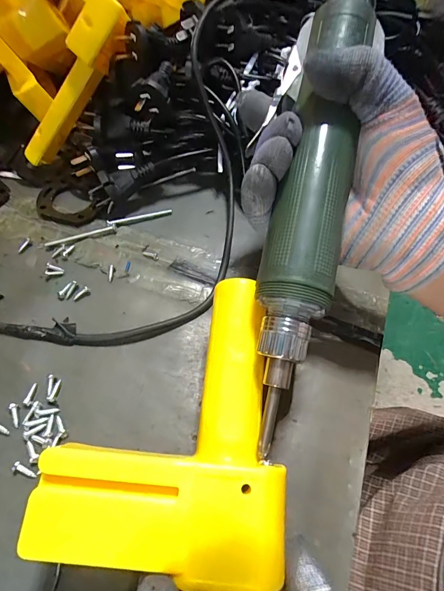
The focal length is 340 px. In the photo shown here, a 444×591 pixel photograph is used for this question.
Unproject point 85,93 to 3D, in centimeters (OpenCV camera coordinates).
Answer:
(-12.3, -18.3, 30.8)

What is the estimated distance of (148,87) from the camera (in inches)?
10.09

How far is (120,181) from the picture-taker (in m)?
0.29

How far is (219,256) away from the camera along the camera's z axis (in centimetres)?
28.1

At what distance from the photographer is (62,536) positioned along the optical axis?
0.14m

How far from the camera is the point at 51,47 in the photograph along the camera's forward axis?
306mm

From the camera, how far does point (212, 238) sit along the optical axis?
0.958ft

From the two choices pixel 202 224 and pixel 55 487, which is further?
pixel 202 224

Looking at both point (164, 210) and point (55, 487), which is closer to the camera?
point (55, 487)

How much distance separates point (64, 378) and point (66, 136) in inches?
9.26

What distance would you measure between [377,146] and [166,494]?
7.68 inches

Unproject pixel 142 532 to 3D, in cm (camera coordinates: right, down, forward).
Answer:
(-3.3, 9.9, 14.3)

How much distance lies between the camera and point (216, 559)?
14.0 centimetres

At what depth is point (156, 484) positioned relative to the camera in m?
0.15

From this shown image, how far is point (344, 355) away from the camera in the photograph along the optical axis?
9.66 inches

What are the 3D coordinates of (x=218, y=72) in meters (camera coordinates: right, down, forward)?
(-0.003, -0.193, 0.295)

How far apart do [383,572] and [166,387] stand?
0.738ft

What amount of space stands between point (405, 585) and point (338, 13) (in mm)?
370

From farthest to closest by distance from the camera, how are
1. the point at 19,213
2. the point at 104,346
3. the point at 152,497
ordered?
1. the point at 19,213
2. the point at 104,346
3. the point at 152,497

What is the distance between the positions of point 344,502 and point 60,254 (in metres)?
0.26

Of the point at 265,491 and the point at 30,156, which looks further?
the point at 30,156

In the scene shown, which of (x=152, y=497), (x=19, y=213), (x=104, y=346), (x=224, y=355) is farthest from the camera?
(x=19, y=213)

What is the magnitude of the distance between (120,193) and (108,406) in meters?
0.17
